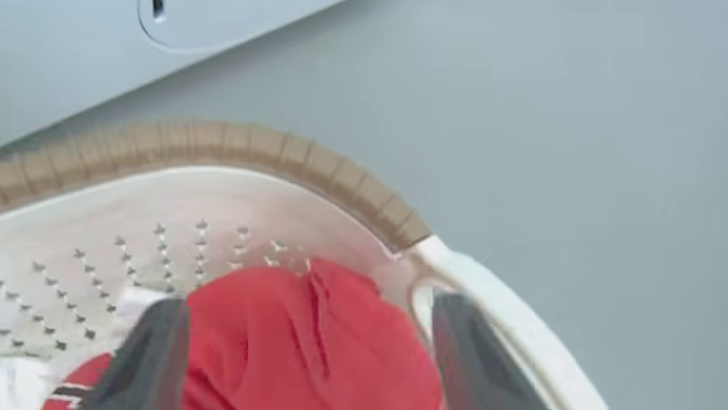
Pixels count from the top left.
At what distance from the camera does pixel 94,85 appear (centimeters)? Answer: about 26.0 cm
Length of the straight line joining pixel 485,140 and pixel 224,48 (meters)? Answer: about 0.152 m
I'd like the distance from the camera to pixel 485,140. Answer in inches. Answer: about 14.3 in
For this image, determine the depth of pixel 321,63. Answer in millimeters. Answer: about 350 mm
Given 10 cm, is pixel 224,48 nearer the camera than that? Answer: no
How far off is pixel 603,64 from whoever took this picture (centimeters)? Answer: about 39.5 cm
